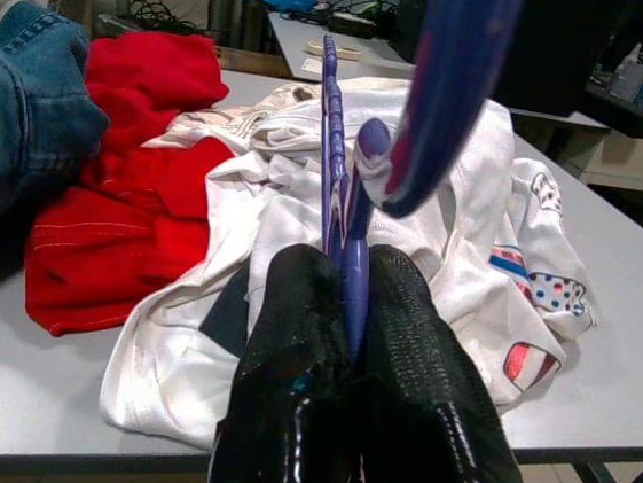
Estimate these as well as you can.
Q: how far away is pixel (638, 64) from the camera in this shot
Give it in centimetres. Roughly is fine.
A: Around 105 centimetres.
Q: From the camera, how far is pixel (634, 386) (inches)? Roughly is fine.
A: The depth is 13 inches.
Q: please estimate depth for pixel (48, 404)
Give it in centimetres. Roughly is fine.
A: I'd say 22 centimetres.
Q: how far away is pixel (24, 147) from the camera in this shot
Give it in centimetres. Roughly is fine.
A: It's about 24 centimetres away.
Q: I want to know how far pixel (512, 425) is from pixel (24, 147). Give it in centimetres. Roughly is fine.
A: Straight line: 32 centimetres.
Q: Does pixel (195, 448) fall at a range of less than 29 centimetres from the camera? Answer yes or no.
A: yes
